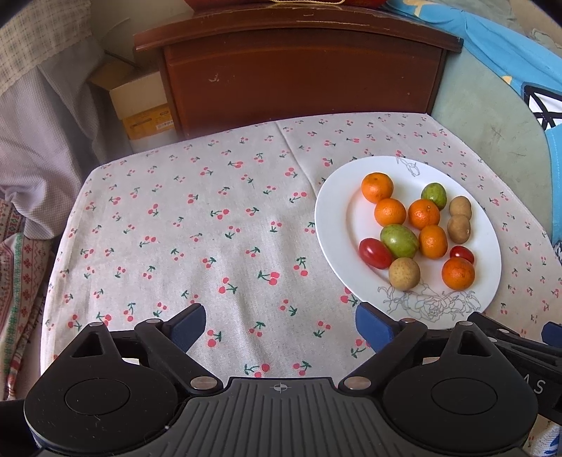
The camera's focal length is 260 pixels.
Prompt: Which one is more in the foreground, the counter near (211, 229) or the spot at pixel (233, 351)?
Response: spot at pixel (233, 351)

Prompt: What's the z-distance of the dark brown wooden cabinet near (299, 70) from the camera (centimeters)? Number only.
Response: 30.9

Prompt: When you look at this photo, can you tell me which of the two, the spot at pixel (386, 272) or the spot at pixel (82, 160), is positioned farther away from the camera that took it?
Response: spot at pixel (82, 160)

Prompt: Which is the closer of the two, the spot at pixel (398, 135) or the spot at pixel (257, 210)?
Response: spot at pixel (257, 210)

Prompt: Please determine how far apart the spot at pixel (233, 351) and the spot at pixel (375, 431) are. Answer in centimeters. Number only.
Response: 15.4

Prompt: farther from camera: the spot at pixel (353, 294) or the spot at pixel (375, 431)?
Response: spot at pixel (353, 294)

